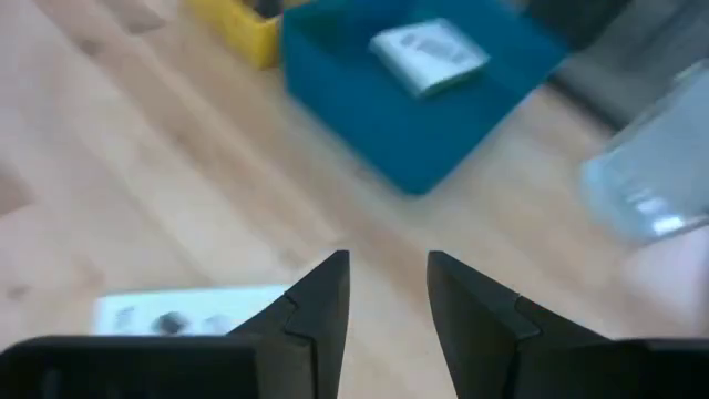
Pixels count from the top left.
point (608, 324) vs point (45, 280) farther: Point (608, 324)
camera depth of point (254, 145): 29.4 cm
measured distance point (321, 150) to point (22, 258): 20.9 cm
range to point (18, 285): 20.1 cm
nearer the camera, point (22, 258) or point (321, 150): Point (22, 258)
